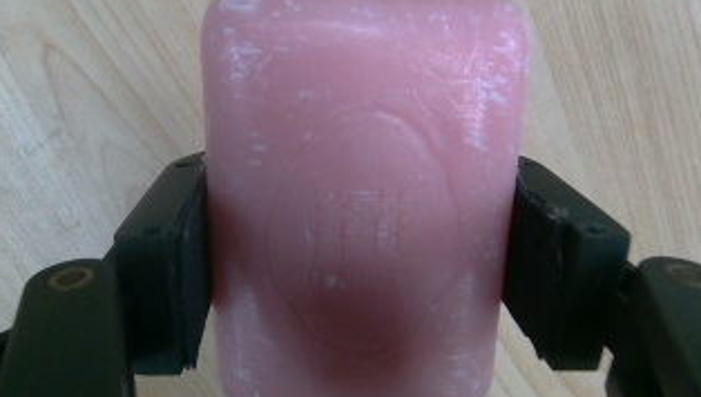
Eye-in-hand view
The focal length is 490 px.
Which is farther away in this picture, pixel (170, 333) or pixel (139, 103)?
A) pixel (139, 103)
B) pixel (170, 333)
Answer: A
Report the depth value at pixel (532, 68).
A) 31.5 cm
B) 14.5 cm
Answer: B
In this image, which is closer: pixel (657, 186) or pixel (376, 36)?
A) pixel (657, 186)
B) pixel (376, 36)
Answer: B
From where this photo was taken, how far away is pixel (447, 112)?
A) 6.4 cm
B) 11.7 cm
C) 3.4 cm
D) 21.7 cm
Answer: A
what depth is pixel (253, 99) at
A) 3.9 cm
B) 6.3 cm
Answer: B
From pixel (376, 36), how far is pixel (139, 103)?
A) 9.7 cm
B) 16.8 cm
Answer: A
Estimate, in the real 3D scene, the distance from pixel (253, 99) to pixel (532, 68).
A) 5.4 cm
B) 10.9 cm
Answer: B
